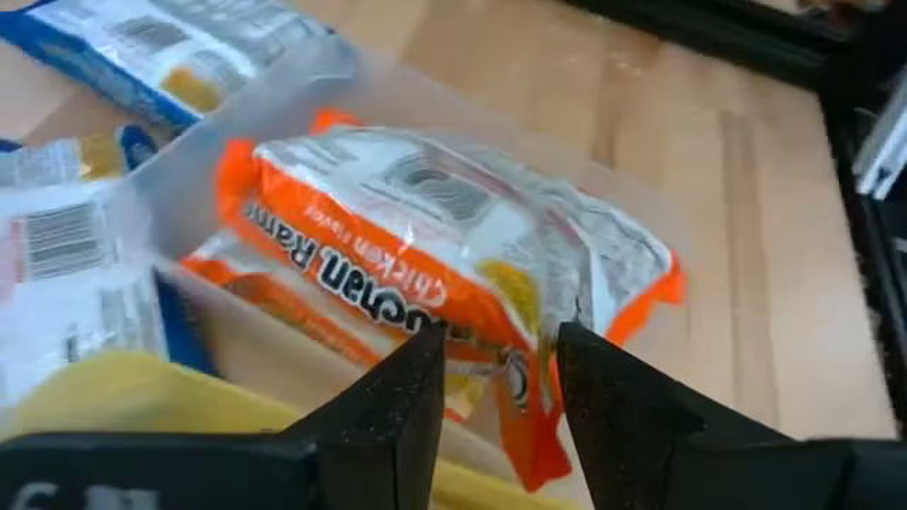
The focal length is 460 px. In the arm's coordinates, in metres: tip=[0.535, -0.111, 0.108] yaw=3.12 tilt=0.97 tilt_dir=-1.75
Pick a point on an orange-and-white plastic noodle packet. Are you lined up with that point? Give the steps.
Orange-and-white plastic noodle packet: at (441, 276)
Where the gripper would land, going straight down: (499, 340)
Error right in the picture ≈ -0.015 m
Error up in the picture ≈ 0.014 m
Picture right, in the arm's axes = (cos(yaw), sin(yaw)) = (cos(3.12), sin(3.12)) = (-1.000, 0.022)
Picture up, in the arm's axes = (-sin(yaw), cos(yaw)) = (-0.022, -1.000)
Move = error right * picture right + error up * picture up = -0.015 * (-1.000, 0.022) + 0.014 * (-0.022, -1.000) = (0.015, -0.014) m
Target = tip + move = (0.535, -0.111) + (0.015, -0.014) = (0.550, -0.125) m
Distance to move = sqrt(0.015^2 + (-0.014)^2) = 0.021 m
Lined up (within 0.02 m)? 0.021 >= 0.02, so no
